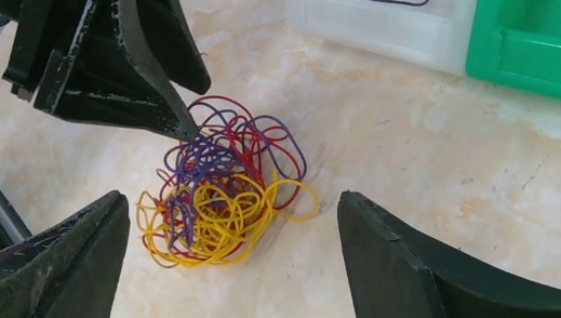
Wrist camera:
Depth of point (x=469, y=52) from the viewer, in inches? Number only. 9.6
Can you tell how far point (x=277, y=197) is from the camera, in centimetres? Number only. 30.7
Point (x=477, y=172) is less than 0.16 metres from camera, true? No
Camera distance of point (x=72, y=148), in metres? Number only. 0.426
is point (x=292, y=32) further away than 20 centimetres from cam Yes
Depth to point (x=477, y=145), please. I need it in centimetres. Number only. 26.5
